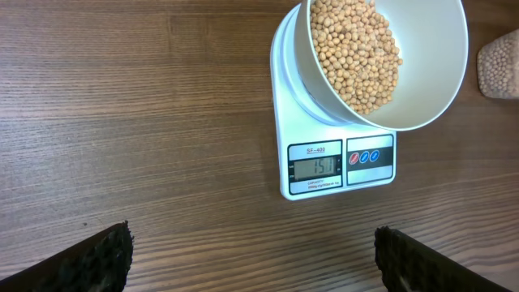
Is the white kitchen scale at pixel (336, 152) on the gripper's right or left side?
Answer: right
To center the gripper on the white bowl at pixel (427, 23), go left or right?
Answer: right
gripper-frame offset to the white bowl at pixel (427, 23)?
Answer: 17.0 cm right / 6.9 cm up / 22.1 cm forward
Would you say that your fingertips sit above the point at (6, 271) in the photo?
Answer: yes
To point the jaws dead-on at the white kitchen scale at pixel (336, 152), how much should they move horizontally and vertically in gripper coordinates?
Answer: 8.5 cm right / 6.3 cm down
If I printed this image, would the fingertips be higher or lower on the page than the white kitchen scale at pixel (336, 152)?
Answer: lower
